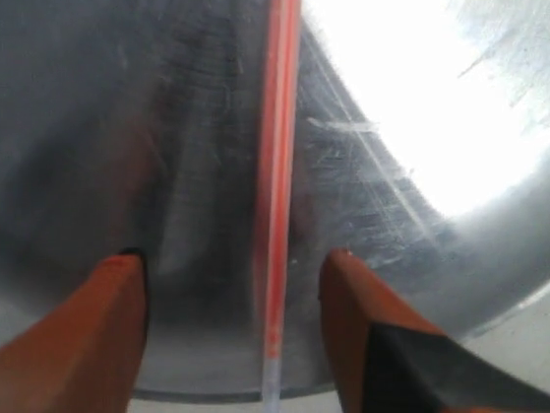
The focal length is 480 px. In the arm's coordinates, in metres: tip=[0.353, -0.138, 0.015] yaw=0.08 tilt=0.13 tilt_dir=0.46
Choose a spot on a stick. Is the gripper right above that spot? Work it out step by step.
Stick: pixel (276, 167)
Going straight down, the gripper lands at: (230, 241)
Error right in the picture ≈ 0.013 m
Error up in the picture ≈ 0.022 m
Picture right, in the arm's axes = (cos(yaw), sin(yaw)) = (cos(0.08), sin(0.08)) = (0.997, 0.080)
Picture up, in the arm's axes = (-sin(yaw), cos(yaw)) = (-0.080, 0.997)
Move = error right × picture right + error up × picture up = 0.013 × (0.997, 0.080) + 0.022 × (-0.080, 0.997) = (0.011, 0.023) m
Goal = tip + move = (0.353, -0.138) + (0.011, 0.023) = (0.364, -0.115) m
Length of the move = √(0.011² + 0.023²) = 0.025 m
Lined up (within 0.02 m)? 0.025 ≥ 0.02, so no
